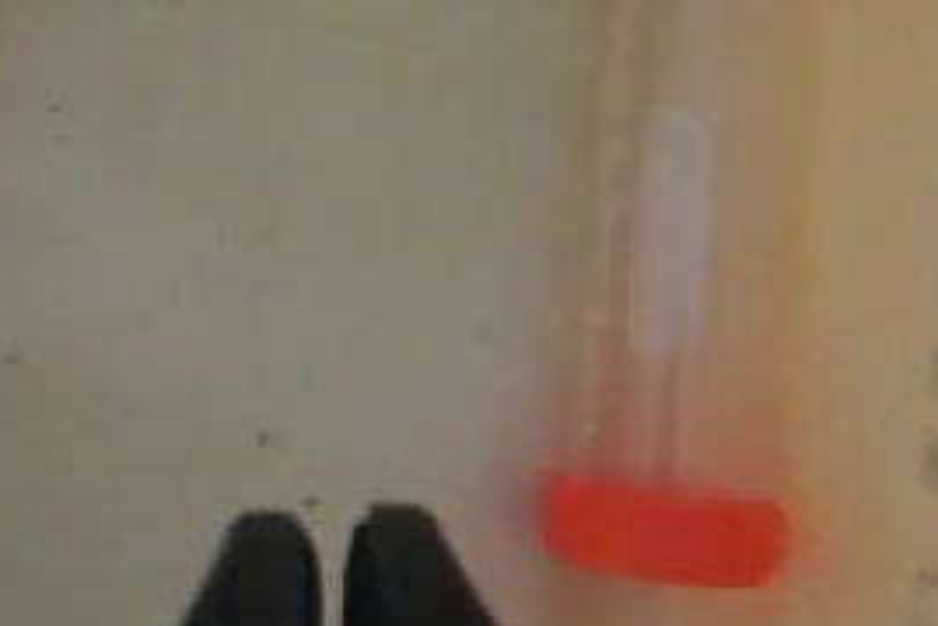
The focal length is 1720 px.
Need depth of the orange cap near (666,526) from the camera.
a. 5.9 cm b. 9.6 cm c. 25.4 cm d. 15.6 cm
c. 25.4 cm

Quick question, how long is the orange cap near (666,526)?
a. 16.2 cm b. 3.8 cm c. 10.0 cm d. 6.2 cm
b. 3.8 cm

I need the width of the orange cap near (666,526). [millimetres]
15 mm

